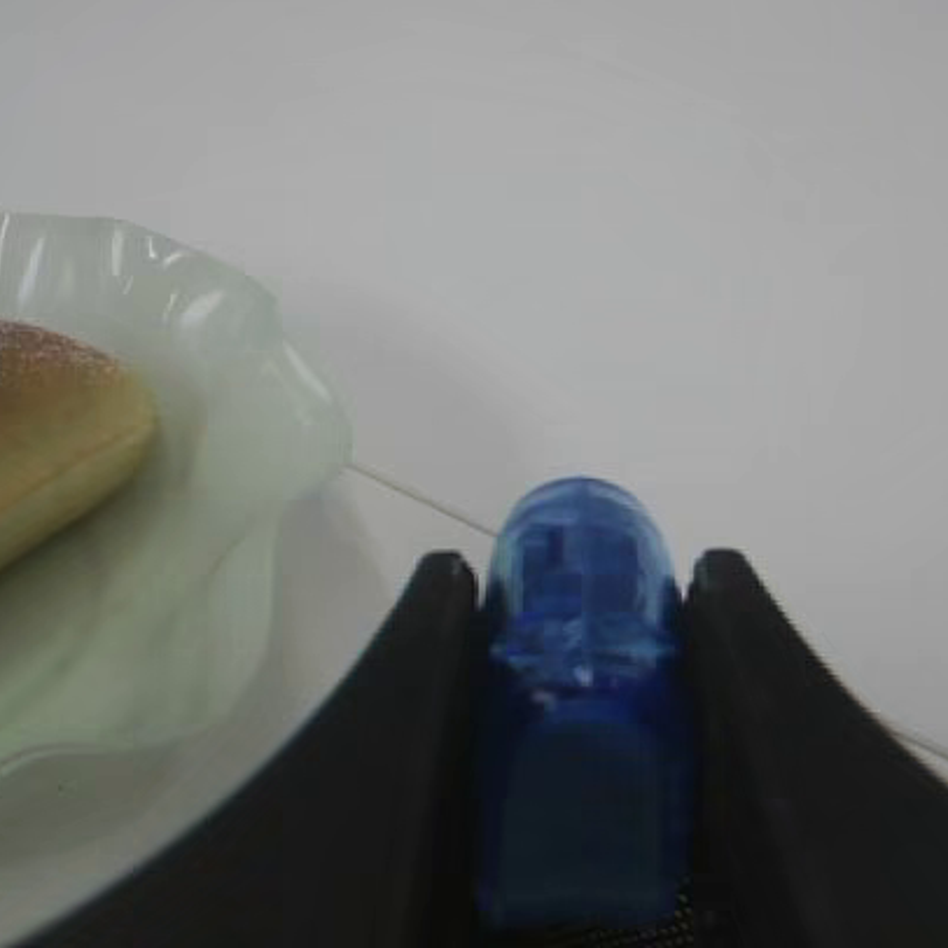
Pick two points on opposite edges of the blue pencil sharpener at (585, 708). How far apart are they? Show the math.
Real size ~ 1.7 cm
Endpoints: (484, 706), (685, 710)
Apparent size = sqrt((685 - 484)**2 + (710 - 706)**2) = 201 px
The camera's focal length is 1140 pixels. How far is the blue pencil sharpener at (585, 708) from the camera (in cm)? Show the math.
Depth = focal length * real size / apparent size = 1140 * 1.7 / 201 = 9.6 cm
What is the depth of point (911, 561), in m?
0.341
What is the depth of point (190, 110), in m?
0.524
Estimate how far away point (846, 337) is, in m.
0.426
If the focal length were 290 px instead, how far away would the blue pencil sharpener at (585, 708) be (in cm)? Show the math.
Depth = focal length * real size / apparent size = 290 * 1.7 / 201 = 2.5 cm
